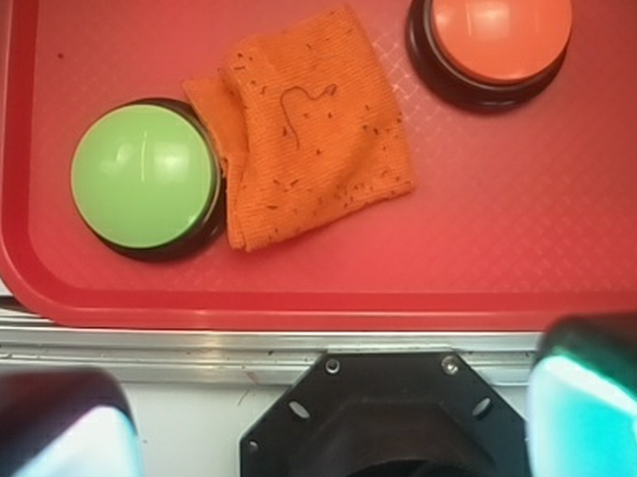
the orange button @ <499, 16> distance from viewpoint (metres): 0.26
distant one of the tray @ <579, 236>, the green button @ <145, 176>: tray
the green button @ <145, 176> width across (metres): 0.07
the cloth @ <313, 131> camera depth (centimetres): 26
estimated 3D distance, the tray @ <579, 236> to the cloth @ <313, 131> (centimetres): 16
